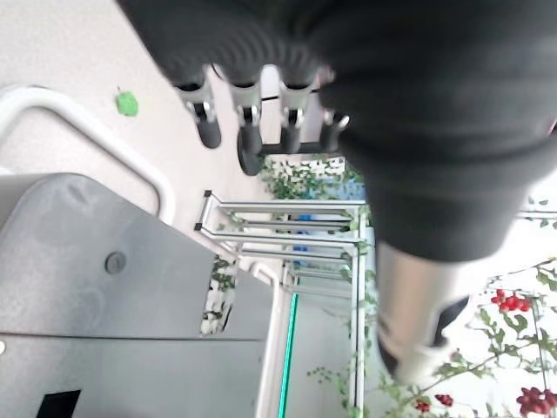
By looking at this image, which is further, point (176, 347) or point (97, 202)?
point (176, 347)

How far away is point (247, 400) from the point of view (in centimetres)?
62.2

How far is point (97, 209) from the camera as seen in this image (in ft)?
0.880

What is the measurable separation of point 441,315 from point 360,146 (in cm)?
6.1

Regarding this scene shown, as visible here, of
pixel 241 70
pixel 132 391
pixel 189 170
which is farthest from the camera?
pixel 189 170

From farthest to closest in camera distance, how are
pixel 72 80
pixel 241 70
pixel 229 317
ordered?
pixel 72 80 > pixel 229 317 > pixel 241 70

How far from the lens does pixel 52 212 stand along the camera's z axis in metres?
0.232

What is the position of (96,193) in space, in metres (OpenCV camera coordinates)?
(-0.181, -0.031, 0.267)

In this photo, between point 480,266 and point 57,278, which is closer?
point 480,266

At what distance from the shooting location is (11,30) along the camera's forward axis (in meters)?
0.561

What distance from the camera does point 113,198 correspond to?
28.4 centimetres

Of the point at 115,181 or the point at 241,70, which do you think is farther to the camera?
the point at 115,181

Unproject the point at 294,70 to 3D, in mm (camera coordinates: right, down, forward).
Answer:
(3, -57, 102)

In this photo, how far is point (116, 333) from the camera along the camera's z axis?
29.1 centimetres

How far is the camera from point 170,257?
0.364m

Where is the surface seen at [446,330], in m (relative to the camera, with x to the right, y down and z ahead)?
(0.055, 0.035, 0.095)

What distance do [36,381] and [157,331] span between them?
0.427ft

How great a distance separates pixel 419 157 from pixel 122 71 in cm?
101.8

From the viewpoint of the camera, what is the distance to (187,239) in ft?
1.307

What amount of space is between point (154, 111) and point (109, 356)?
0.883 metres

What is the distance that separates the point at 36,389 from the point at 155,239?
169 millimetres

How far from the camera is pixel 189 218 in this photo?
3.764 ft

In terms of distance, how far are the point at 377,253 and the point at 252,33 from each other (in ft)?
0.251
